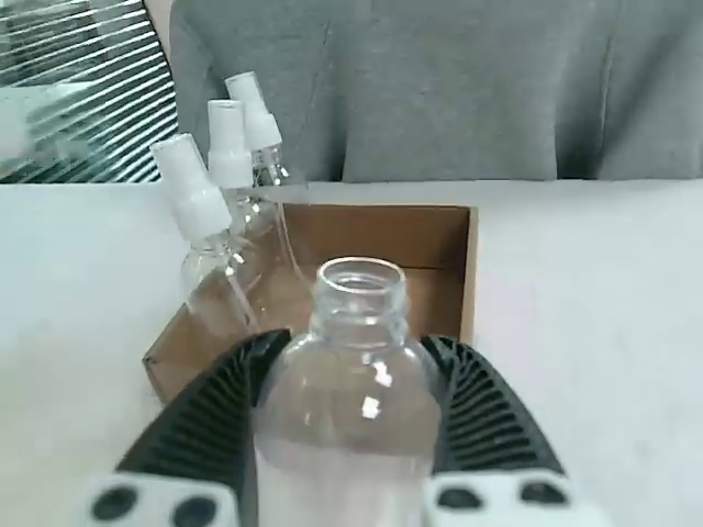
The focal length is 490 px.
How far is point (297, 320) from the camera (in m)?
0.32
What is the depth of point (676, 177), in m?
0.41
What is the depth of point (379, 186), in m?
0.48
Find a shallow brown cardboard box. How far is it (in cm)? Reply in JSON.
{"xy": [431, 240], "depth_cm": 34.2}
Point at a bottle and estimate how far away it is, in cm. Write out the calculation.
Location: (347, 414)
Opposite edges: (261, 391), (438, 391)
Size in the image = 438 - 261 = 177 px
True size ≈ 3.9 cm
Depth = focal length × true size / size in the image = 490 × 3.9 / 177 = 10.8 cm
